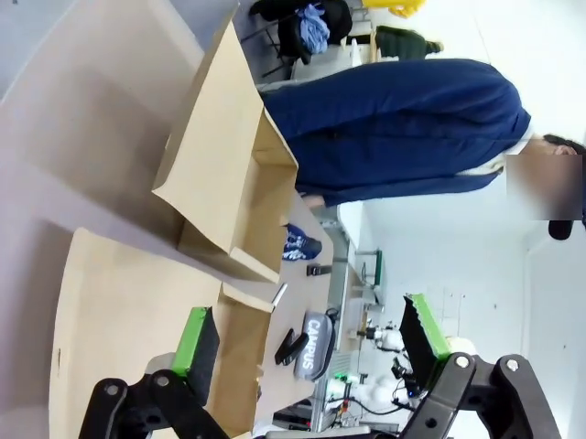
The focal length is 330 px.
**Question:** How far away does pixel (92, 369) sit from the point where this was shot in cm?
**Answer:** I'd estimate 23.4 cm.

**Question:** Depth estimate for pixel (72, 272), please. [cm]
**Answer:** It's roughly 21.7 cm from the lens.

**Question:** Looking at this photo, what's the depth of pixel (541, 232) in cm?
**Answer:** Around 268.4 cm.

